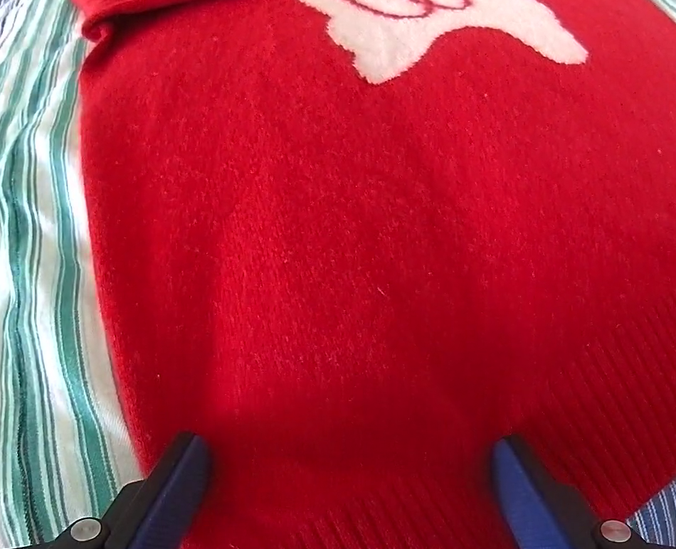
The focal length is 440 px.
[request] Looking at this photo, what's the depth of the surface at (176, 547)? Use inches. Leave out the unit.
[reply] 3.1
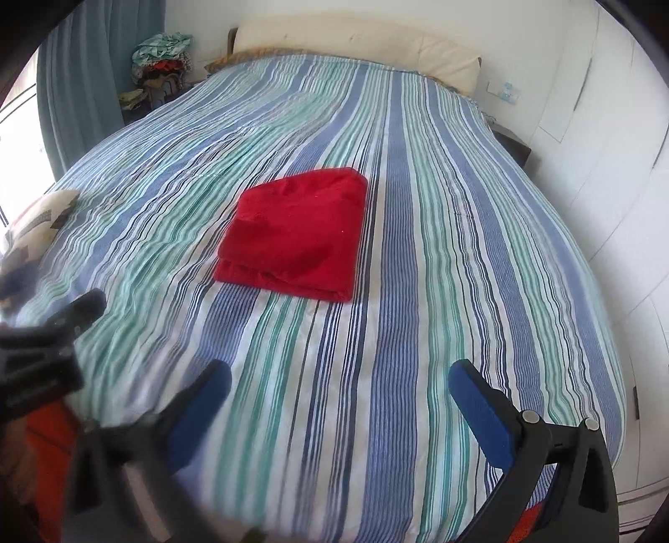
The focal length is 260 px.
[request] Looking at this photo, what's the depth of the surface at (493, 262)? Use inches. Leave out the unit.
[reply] 15.4
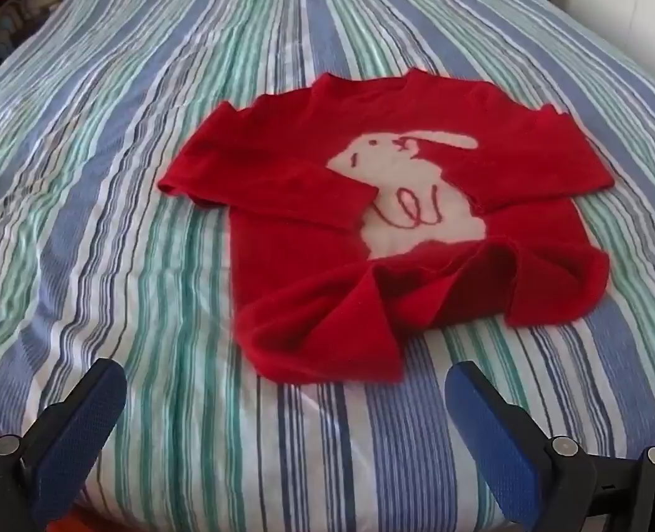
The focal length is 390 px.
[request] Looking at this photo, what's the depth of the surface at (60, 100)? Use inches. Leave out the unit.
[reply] 21.7
